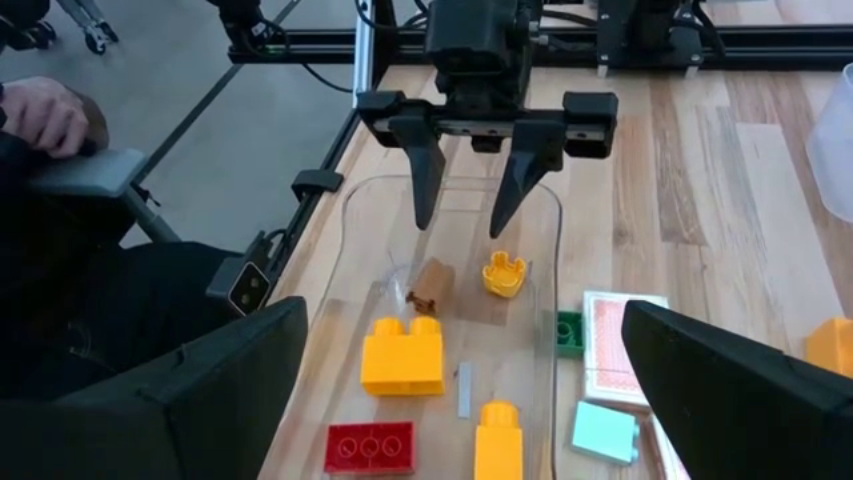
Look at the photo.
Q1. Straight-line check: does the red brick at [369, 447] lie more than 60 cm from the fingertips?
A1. no

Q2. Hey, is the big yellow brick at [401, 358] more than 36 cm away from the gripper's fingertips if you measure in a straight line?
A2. no

